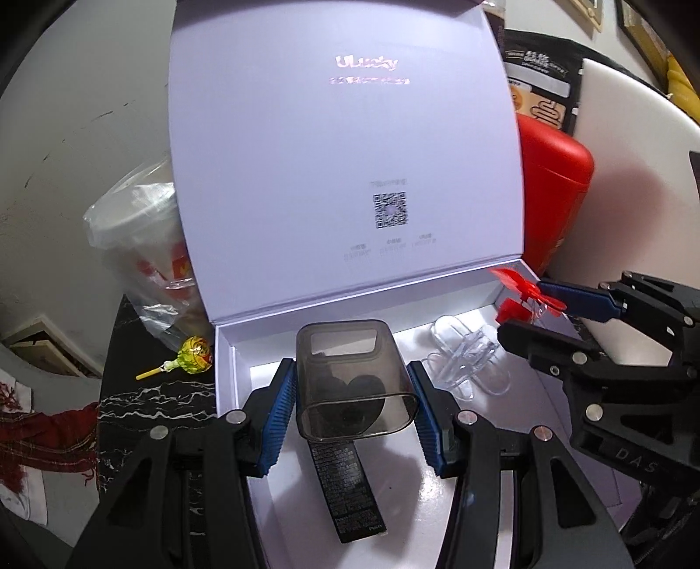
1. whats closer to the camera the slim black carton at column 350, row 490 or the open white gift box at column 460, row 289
The slim black carton
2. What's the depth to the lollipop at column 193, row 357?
6.5 in
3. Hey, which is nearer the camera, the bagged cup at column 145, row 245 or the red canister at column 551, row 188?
The bagged cup
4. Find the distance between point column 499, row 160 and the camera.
5.7 in
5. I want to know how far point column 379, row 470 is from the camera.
5.4 in
